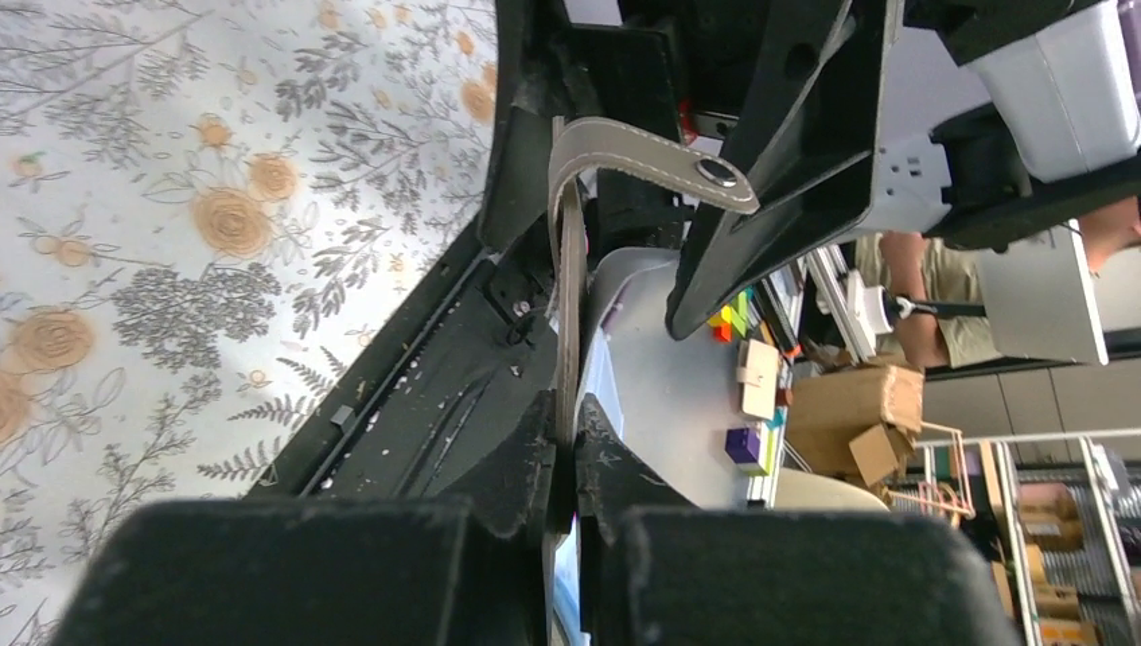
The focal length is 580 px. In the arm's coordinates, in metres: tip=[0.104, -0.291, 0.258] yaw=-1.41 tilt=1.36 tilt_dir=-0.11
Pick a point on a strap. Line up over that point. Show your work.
Strap: pixel (600, 141)
Where the gripper would land: (200, 471)
Gap right in the image ≈ -0.033 m, after correcting for the viewing angle (in raw pixels, the point is right of the landing spot)
Gap up in the image ≈ 0.043 m
Image right, in the arm's axes = (cos(yaw), sin(yaw)) = (cos(-1.41), sin(-1.41)) = (0.160, -0.987)
Image up, in the arm's axes = (-sin(yaw), cos(yaw)) = (0.987, 0.160)
Move = gap right · image right + gap up · image up = -0.033 · (0.160, -0.987) + 0.043 · (0.987, 0.160) = (0.037, 0.039) m
New position = tip + move = (0.104, -0.291) + (0.037, 0.039) = (0.141, -0.252) m
Length of the move = √(0.037² + 0.039²) = 0.054 m
Lined up already (within 0.02 m)? 0.054 ≥ 0.02, so no
